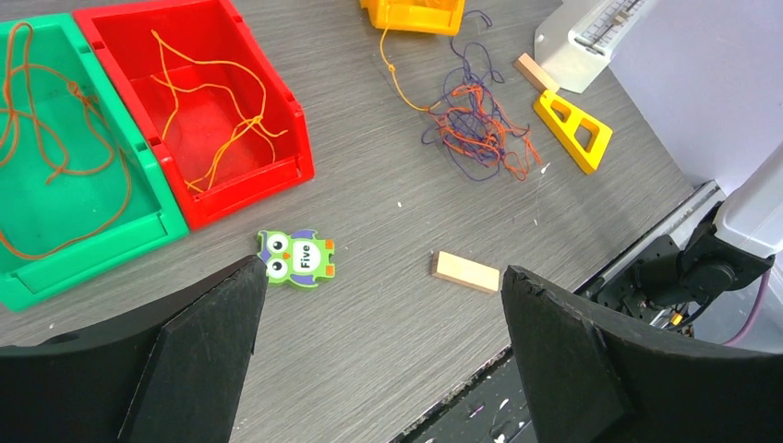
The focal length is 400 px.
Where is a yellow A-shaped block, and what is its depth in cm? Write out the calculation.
Location: (550, 103)
Endpoints: (549, 90), (602, 156)
Size in the image = sqrt((602 - 549)^2 + (156 - 90)^2) = 85 px
Real size: about 12.2 cm
Distance from the camera = focal length * real size / size in the image = 400 * 12.2 / 85 = 57.4 cm
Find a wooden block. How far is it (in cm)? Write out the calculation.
Location: (525, 65)
Endpoints: (518, 58), (550, 90)
Size in the image = sqrt((550 - 518)^2 + (90 - 58)^2) = 45 px
Real size: about 6.7 cm
Distance from the camera = focal length * real size / size in the image = 400 * 6.7 / 45 = 59.6 cm
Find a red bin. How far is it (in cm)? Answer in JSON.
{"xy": [216, 77], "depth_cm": 40.1}
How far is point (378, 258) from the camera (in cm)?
40.9
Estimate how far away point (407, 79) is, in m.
0.509
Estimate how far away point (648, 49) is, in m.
0.680
